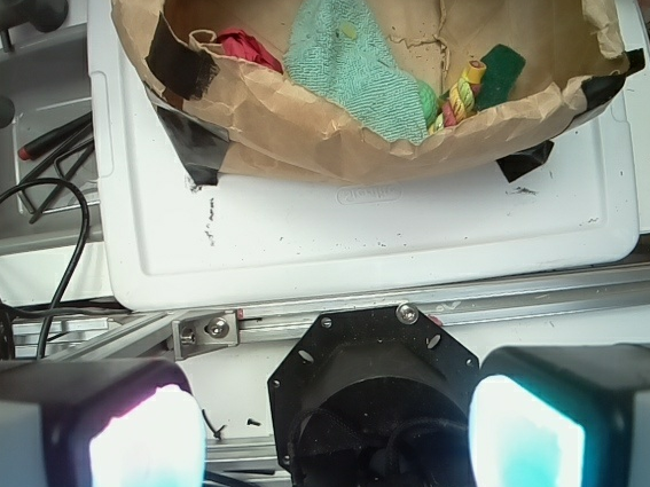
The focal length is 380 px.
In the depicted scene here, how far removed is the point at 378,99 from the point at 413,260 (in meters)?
0.117

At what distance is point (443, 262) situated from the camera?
276 mm

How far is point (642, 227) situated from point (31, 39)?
1.751ft

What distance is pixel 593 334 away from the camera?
0.271 metres

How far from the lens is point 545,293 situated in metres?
0.274

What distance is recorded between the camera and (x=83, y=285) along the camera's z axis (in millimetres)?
294

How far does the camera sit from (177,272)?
0.928 ft

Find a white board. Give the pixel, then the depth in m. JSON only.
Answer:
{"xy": [351, 227], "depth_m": 0.282}

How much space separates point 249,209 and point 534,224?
0.699ft

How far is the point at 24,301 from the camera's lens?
29.6 cm

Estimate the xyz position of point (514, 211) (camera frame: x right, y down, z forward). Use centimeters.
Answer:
(14.0, -2.4, 27.9)

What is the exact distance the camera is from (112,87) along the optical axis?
0.293 metres

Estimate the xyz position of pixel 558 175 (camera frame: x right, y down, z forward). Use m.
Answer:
(0.176, -0.051, 0.279)

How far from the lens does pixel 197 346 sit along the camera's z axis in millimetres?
274

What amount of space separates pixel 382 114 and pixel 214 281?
170 mm
